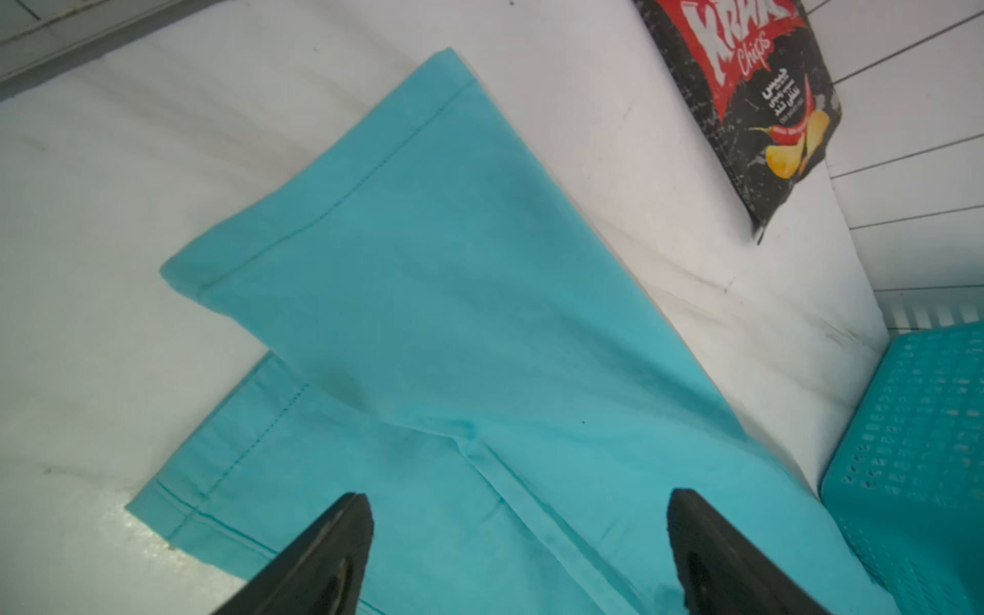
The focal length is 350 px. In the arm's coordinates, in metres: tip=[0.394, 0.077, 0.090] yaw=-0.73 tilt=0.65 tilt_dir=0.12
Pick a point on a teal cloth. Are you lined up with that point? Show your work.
Teal cloth: at (479, 383)
Going straight down, the gripper lands at: (435, 425)
Gap right in the image: about 0.020 m
Gap up in the image: about 0.017 m
Image right, in the arm's axes = (cos(yaw), sin(yaw)) = (cos(-0.73), sin(-0.73)) = (0.745, -0.667)
Image up, in the arm's axes = (-sin(yaw), cos(yaw)) = (0.667, 0.745)
Move = gap right * image right + gap up * image up = 0.020 * (0.745, -0.667) + 0.017 * (0.667, 0.745) = (0.026, -0.001) m
Target = tip + move = (0.394, 0.077) + (0.026, -0.001) = (0.420, 0.076) m
Length of the move = sqrt(0.026^2 + (-0.001)^2) = 0.026 m
Lined up (within 0.02 m)? 0.026 >= 0.02, so no
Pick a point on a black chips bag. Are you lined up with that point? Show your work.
Black chips bag: at (739, 49)
Going straight down, the gripper lands at: (435, 425)
Gap right in the image: about 0.214 m
Gap up in the image: about 0.218 m
Image right, in the arm's axes = (cos(yaw), sin(yaw)) = (cos(-0.73), sin(-0.73)) = (0.745, -0.667)
Image up, in the arm's axes = (-sin(yaw), cos(yaw)) = (0.667, 0.745)
Move = gap right * image right + gap up * image up = 0.214 * (0.745, -0.667) + 0.218 * (0.667, 0.745) = (0.305, 0.020) m
Target = tip + move = (0.394, 0.077) + (0.305, 0.020) = (0.699, 0.097) m
Length of the move = sqrt(0.305^2 + 0.020^2) = 0.306 m
Lined up (within 0.02 m)? 0.306 >= 0.02, so no
